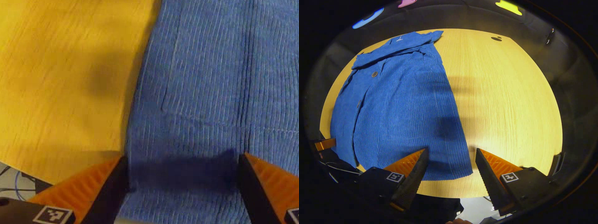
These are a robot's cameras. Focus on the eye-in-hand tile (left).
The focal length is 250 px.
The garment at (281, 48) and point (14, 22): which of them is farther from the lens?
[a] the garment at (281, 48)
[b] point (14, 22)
b
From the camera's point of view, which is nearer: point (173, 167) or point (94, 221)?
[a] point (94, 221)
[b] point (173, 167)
a
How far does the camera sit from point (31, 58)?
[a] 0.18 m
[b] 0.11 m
a
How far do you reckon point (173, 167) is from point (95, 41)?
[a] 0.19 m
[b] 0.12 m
b
